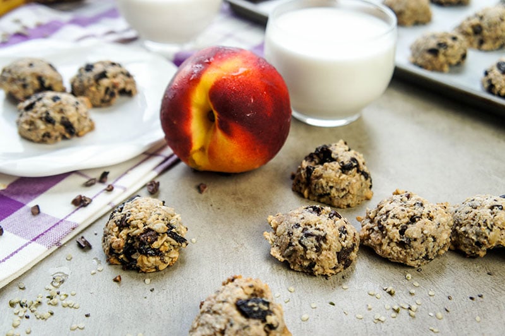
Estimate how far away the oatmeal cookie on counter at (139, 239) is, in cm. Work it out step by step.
Opposite edges: (102, 242), (188, 242)
Real size: about 4.1 cm
Size in the image = 188 - 102 = 86 px
Focal length: about 690 px
Depth = focal length * real size / size in the image = 690 * 4.1 / 86 = 32.9 cm
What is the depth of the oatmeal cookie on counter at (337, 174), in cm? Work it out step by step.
Opposite edges: (292, 178), (372, 178)
Real size: about 4.3 cm
Size in the image = 372 - 292 = 80 px
Depth = focal length * real size / size in the image = 690 * 4.3 / 80 = 37.1 cm
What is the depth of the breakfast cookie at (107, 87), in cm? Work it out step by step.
Opposite edges: (70, 83), (136, 83)
Real size: about 4.2 cm
Size in the image = 136 - 70 = 66 px
Depth = focal length * real size / size in the image = 690 * 4.2 / 66 = 43.9 cm
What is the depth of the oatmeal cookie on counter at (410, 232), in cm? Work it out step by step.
Opposite edges: (357, 218), (453, 218)
Real size: about 4.6 cm
Size in the image = 453 - 357 = 96 px
Depth = focal length * real size / size in the image = 690 * 4.6 / 96 = 33.1 cm
